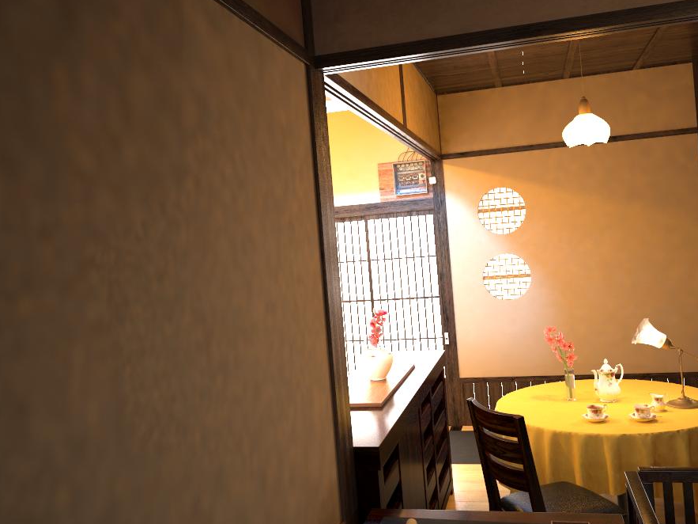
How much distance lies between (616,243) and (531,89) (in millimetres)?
1536

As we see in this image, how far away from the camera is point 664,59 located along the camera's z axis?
5.70 meters

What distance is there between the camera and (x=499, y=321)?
20.8ft

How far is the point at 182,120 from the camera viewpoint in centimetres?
161

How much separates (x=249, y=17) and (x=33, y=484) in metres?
1.42

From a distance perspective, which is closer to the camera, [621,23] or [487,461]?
[621,23]

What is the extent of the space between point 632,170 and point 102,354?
5620mm

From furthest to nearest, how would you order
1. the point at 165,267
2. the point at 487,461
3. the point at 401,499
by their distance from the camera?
1. the point at 487,461
2. the point at 401,499
3. the point at 165,267

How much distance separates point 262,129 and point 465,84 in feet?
14.1

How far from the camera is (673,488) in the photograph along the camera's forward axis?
358 centimetres

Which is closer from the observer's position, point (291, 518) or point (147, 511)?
point (147, 511)

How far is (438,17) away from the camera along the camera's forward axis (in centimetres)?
252

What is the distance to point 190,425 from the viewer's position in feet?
5.10

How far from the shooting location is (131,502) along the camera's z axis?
132 centimetres

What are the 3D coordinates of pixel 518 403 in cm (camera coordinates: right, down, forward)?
(105, 87, 437)

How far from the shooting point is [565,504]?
10.8 ft

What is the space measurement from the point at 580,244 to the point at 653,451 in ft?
9.36

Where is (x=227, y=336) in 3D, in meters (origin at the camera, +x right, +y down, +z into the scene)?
(-0.31, 0.19, 1.77)

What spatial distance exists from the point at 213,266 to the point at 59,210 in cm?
57

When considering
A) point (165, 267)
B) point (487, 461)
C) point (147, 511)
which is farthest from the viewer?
point (487, 461)

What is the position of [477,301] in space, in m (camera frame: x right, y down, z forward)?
(1.17, 0.35, 6.38)

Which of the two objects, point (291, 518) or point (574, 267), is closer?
point (291, 518)

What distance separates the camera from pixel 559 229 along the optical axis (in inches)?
243
